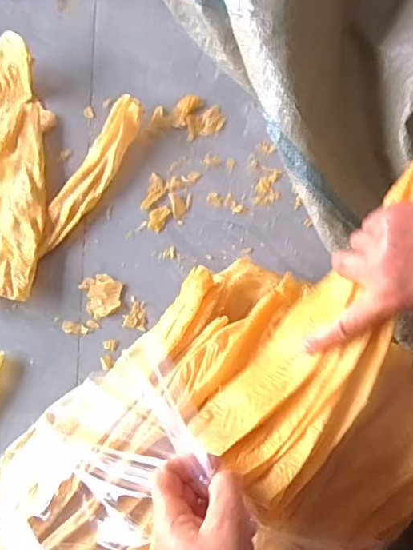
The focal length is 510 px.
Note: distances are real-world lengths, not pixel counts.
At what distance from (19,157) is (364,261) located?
541 millimetres

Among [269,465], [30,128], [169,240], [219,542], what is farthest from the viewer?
[30,128]

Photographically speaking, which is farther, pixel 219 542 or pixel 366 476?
pixel 366 476

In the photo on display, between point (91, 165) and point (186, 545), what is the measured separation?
0.549 m

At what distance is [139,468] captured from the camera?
0.416 metres

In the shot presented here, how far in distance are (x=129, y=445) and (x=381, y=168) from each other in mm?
477

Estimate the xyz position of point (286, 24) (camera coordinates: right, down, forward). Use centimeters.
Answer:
(8.7, -25.8, 57.5)

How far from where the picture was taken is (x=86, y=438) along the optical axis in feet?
1.548

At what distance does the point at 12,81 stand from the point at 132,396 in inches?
20.74

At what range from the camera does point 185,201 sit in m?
0.711

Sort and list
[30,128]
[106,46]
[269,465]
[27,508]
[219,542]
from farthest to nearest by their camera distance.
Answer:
[106,46]
[30,128]
[27,508]
[269,465]
[219,542]

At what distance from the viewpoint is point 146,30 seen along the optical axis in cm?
85.2

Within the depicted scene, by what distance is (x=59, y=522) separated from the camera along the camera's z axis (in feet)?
1.474

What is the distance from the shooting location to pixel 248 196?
708mm

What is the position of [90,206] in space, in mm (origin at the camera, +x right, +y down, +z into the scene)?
(-146, -82, 702)

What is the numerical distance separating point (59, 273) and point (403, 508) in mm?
498

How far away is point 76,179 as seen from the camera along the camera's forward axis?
722 mm

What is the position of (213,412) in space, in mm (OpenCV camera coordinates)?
(6, 119, 422)

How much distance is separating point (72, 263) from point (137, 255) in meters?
0.083

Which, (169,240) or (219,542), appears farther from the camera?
(169,240)

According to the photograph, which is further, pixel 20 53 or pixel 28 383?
pixel 20 53

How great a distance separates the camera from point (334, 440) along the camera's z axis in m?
0.359

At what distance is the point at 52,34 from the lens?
0.846 m
